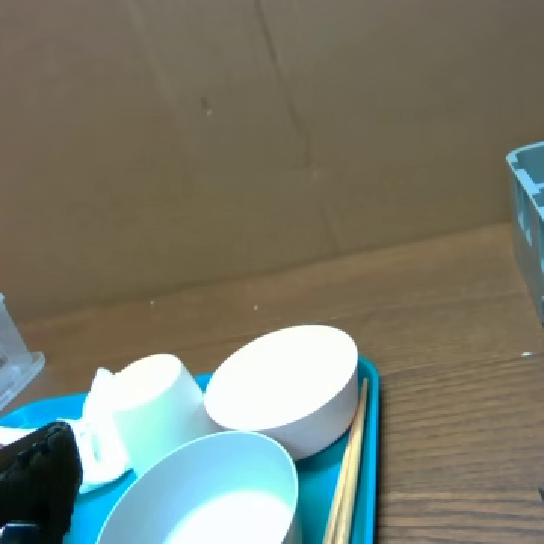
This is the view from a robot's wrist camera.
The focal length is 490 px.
Operator: To bring the white cup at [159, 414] to the middle of the view, should the image content be dragged left or right?
Robot: Right
Operator: Is the gripper's right side, from the camera's view, the side facing the white cup?
Robot: No
